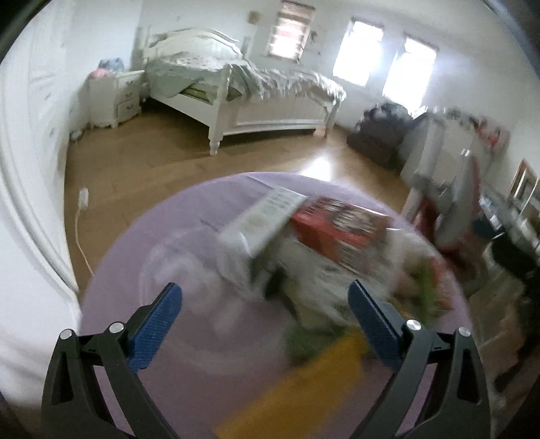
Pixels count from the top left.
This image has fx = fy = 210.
What distance is the round purple table at pixel (141, 243) from the camera at? Roughly 19.5 cm from the viewpoint.
Does the red carton at pixel (337, 226) or the green packet at pixel (303, 337) sit farther from the camera? Probably the red carton.
Range to the spot at pixel (233, 187)? Roughly 30.0 cm from the viewpoint.
What is the depth value of the wood floor at pixel (168, 152)? The camera is 148.7 cm from the wood floor at pixel (168, 152).
How far is the long yellow pack at pixel (296, 388) from where the picture was taken? Estimated at 12.0 cm.
Guess how far the white bed at pixel (243, 87) is from the lens. Roughly 128.9 cm.
